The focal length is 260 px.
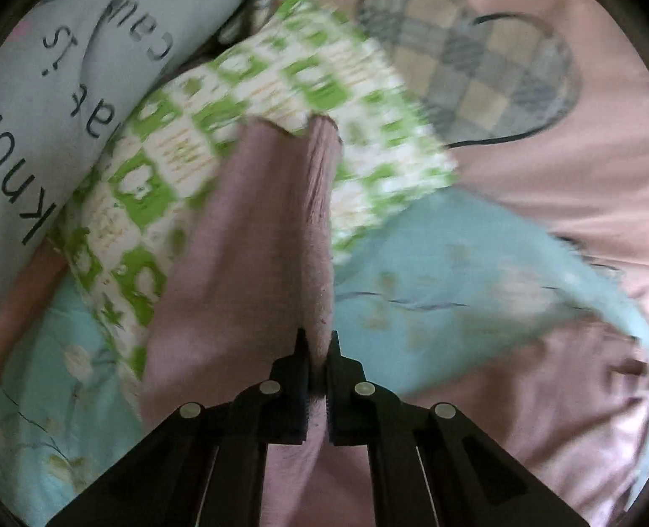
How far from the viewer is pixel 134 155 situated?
0.169 m

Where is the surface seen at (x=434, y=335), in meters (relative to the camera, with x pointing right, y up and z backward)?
(0.090, -0.058, -0.192)

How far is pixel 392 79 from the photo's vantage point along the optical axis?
223 mm

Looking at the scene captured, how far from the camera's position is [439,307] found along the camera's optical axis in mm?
202

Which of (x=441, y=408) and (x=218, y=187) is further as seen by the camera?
(x=218, y=187)

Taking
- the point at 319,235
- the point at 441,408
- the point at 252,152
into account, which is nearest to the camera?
the point at 441,408

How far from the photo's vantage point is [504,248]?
0.228 meters

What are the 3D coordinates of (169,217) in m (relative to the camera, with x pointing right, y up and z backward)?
(-0.119, 0.036, -0.174)

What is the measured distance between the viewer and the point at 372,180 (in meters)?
0.224

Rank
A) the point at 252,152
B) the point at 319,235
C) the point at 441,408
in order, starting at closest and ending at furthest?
the point at 441,408 < the point at 319,235 < the point at 252,152

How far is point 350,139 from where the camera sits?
217 millimetres

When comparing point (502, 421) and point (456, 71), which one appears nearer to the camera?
point (502, 421)

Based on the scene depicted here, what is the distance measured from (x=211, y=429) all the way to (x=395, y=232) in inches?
8.31

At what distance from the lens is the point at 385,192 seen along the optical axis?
231 millimetres

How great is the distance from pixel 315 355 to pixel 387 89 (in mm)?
264

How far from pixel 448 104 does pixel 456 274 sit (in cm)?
20.0

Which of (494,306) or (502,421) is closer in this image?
(502,421)

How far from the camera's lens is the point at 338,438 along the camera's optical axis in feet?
0.207

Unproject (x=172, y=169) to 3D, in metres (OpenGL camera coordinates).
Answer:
(-0.125, 0.078, -0.178)

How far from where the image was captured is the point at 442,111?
0.785 feet

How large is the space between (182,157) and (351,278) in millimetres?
177

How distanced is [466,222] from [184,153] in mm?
278

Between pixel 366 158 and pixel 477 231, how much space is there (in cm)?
13.8
